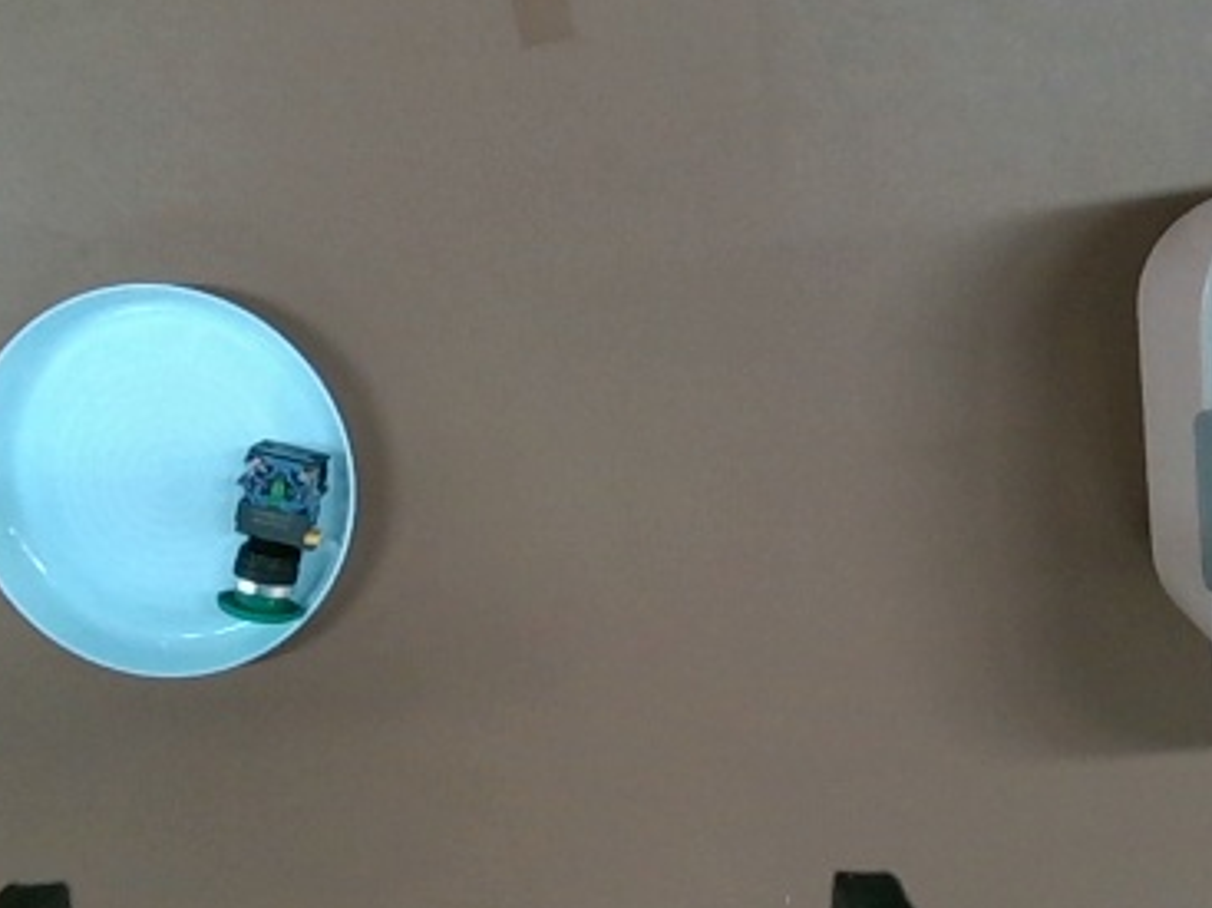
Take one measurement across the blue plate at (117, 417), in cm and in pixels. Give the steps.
True span ≈ 18.3 cm
Edge pixels: (158, 285), (158, 675)
Span in pixels = 675 - 285 = 390 px
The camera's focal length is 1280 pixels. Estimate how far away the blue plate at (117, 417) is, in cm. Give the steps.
Depth = focal length · true span / span in pixels = 1280 · 18.3 / 390 = 60.1 cm
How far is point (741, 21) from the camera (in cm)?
55.5
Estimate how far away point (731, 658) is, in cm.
60.1
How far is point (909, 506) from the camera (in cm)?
58.4
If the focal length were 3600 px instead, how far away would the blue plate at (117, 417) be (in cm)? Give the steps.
Depth = focal length · true span / span in pixels = 3600 · 18.3 / 390 = 168.9 cm
